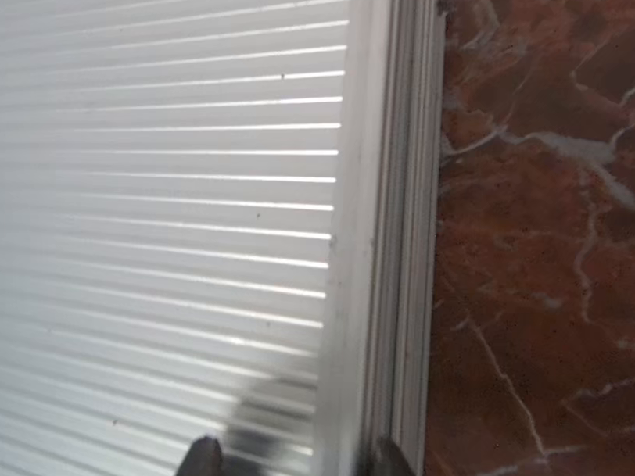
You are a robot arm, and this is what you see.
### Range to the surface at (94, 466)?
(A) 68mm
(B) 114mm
B

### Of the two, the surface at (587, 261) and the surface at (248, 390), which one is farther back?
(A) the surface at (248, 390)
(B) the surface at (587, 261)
B

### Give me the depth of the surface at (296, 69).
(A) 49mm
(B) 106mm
B

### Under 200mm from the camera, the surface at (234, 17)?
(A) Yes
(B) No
A

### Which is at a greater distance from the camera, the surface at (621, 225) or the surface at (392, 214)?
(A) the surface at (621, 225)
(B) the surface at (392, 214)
A

